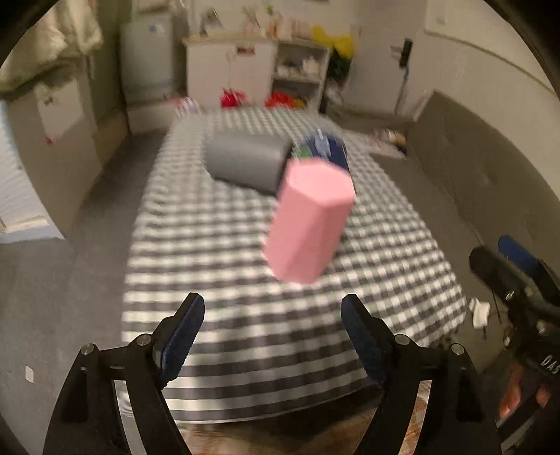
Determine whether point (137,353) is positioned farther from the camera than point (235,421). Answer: No
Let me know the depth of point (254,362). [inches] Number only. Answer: 5.8
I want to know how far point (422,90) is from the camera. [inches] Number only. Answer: 33.9
